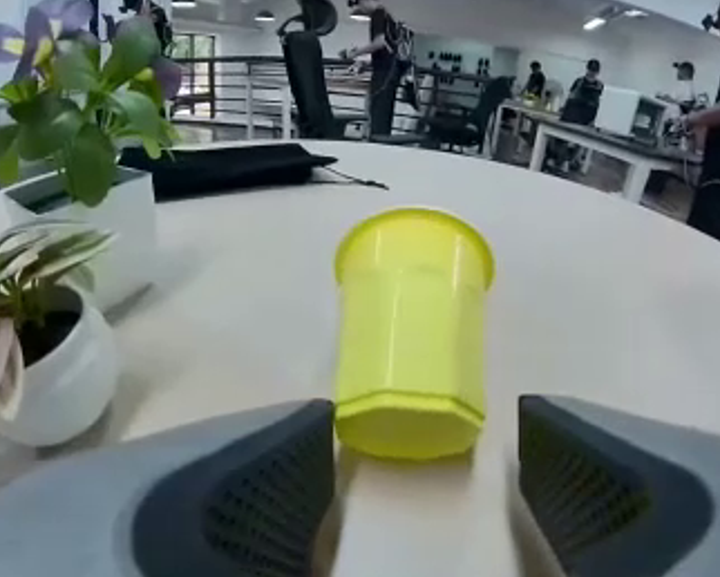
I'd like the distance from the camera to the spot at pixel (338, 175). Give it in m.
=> 0.408 m
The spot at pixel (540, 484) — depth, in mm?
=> 78 mm
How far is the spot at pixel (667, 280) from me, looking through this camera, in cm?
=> 22.5 cm
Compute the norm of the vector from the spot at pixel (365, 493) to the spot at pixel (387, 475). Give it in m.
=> 0.010 m
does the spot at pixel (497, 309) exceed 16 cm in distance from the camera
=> Yes
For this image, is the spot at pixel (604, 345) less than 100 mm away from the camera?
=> No
